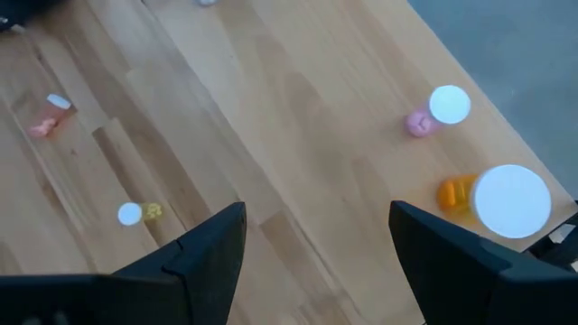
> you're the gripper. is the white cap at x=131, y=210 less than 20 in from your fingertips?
Yes
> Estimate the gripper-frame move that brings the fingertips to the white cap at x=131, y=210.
8 in to the left, 5 in down and 8 in forward
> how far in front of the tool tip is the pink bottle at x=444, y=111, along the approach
Roughly 4 in
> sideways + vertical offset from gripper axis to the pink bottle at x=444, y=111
3 in to the right and 1 in up
